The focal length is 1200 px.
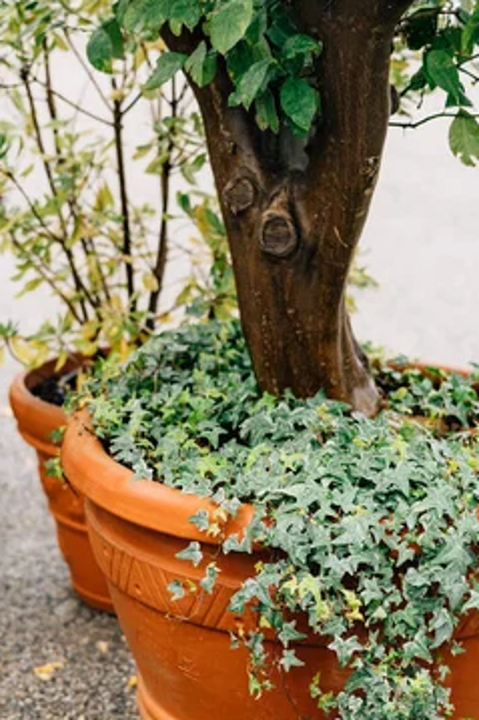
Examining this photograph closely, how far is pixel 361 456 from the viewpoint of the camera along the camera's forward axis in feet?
6.40

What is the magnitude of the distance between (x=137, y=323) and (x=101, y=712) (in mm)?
895

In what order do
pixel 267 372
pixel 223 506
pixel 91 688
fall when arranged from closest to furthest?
pixel 223 506 < pixel 267 372 < pixel 91 688

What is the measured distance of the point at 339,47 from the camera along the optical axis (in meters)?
1.90

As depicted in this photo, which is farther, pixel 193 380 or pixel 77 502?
pixel 77 502

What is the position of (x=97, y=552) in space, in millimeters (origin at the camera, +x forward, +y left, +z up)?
(2144, 254, -344)

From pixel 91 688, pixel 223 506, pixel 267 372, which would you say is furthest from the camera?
pixel 91 688

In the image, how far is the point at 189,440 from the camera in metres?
2.12

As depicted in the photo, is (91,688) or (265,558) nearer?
(265,558)

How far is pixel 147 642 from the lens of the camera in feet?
6.80

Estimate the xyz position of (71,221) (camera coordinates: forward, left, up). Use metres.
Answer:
(3.22, 0.45, 0.37)

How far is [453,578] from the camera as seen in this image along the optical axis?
175 centimetres

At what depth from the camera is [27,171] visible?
2754 mm

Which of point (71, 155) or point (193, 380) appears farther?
point (71, 155)

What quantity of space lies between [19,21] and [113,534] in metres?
1.22

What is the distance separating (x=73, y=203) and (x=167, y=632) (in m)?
1.23

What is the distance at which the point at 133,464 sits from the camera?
2065 millimetres

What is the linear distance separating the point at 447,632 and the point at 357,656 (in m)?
0.15

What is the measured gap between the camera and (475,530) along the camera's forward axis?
1.79 m

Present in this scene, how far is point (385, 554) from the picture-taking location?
1800 millimetres

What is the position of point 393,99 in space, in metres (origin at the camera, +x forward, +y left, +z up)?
(2.19, -0.28, 0.47)

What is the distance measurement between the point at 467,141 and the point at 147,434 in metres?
0.78

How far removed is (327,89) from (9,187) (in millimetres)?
1118
